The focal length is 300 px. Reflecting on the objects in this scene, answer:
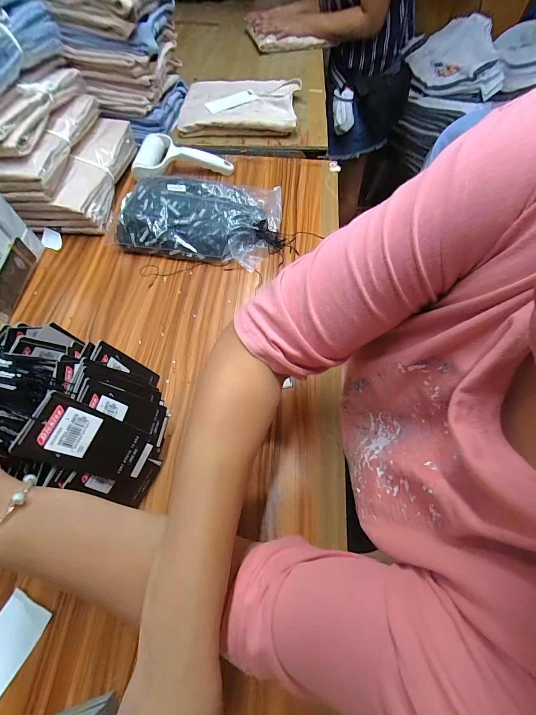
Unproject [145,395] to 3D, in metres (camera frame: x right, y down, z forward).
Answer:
(-0.134, 0.041, 0.328)

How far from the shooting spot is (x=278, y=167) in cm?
66.2

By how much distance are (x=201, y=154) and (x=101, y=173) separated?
19.1cm

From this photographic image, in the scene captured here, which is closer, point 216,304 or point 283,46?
point 216,304

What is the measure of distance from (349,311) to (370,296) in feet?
0.059

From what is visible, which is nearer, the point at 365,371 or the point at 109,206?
the point at 365,371

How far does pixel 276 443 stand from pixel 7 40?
2.200ft

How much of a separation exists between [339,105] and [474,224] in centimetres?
116.3

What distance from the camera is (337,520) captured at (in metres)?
0.333

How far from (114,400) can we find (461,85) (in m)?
1.722

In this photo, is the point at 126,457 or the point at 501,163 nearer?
the point at 501,163

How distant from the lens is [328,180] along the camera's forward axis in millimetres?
628

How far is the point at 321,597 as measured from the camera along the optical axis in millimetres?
190

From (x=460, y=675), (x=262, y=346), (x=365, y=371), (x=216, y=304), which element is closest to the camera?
(x=460, y=675)

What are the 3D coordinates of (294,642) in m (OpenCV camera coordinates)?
(0.017, 0.182, 0.191)

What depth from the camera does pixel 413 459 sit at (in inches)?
8.98

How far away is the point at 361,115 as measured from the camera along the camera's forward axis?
1042mm

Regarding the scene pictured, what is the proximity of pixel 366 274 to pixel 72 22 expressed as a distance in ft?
2.334

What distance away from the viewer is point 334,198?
597 millimetres

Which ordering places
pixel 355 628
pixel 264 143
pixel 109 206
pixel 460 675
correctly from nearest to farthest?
pixel 460 675 < pixel 355 628 < pixel 109 206 < pixel 264 143

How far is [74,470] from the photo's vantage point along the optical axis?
252 millimetres

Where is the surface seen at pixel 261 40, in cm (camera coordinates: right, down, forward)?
(-2.0, -97.0, 91.9)

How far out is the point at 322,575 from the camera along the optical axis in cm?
20.9
